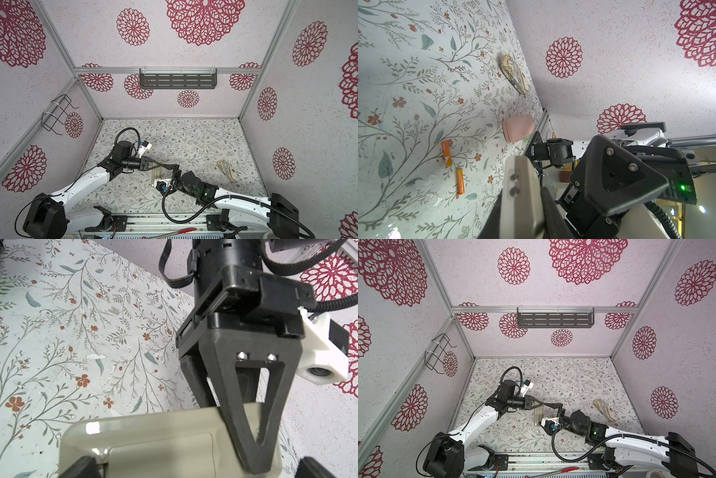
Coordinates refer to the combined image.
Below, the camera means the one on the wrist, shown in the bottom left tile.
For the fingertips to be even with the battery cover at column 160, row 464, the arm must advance 1 centimeter.
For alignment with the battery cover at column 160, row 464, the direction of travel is left.
